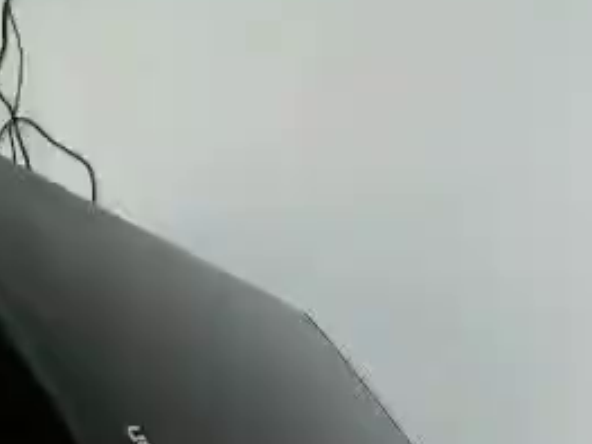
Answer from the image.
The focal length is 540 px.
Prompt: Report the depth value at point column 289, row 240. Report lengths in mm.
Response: 1009 millimetres.

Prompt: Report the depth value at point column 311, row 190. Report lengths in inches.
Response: 40.2 inches.

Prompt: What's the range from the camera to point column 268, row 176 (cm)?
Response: 105.5 centimetres.

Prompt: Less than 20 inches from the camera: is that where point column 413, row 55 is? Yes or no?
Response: No.

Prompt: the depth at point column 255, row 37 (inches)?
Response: 45.1 inches.

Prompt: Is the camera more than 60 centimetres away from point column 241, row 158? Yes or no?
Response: Yes.

